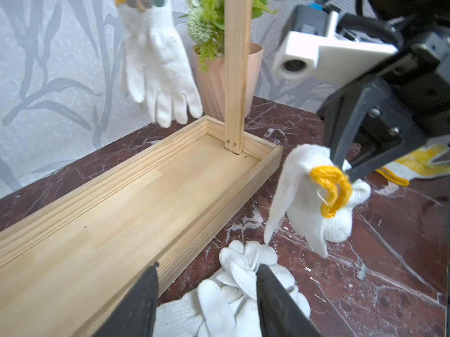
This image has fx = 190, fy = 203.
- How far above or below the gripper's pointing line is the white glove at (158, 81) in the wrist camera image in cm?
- 7.0 cm up
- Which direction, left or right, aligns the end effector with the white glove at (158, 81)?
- left
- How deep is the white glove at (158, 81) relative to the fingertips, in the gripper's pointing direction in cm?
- 22.4 cm
